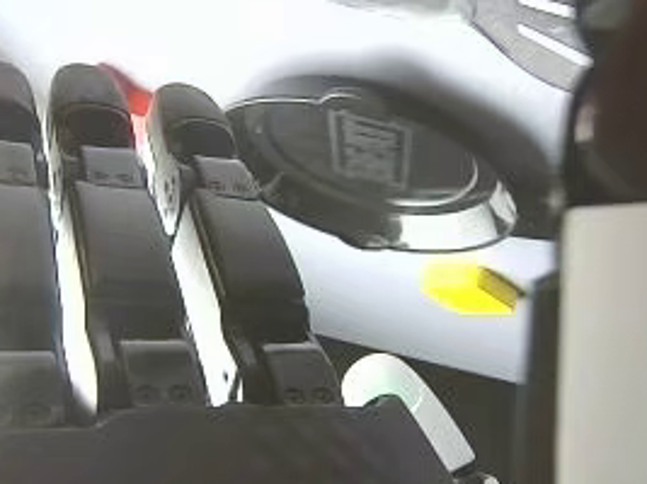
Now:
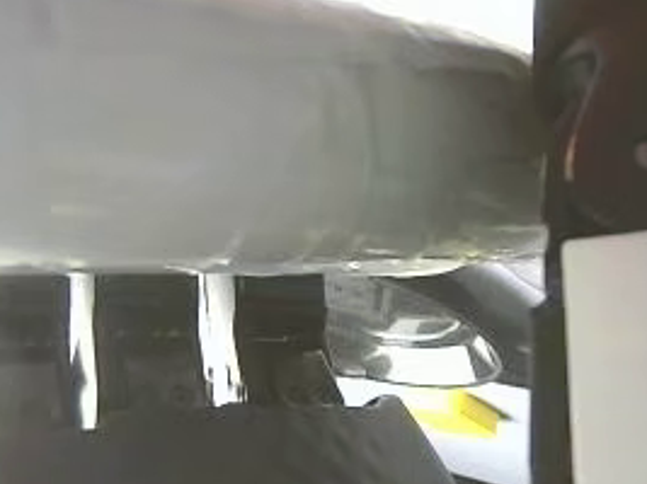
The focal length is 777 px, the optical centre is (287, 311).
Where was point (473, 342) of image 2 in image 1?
[492, 197]
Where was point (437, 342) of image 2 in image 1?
[455, 205]
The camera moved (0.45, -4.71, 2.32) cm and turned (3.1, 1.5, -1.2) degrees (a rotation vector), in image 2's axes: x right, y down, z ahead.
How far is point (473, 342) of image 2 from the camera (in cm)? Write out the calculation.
In image 1: (492, 197)
Lens distortion: small
Corrected for the turn = (492, 197) rotated by (-3.1, -1.5, 1.2) degrees = (471, 244)
Shift in y = 244 - 342 = -98 px
Pixels from centre = 244 - 311 = -67 px
Depth = (focal length × move down - pixels from centre × move ahead) / shift = (777 × (-4.71) - (-67) × 2.32) / (-98) = (-3659.67 - (-155.44)) / (-98) = -3504.23 / (-98) = 35.8 cm
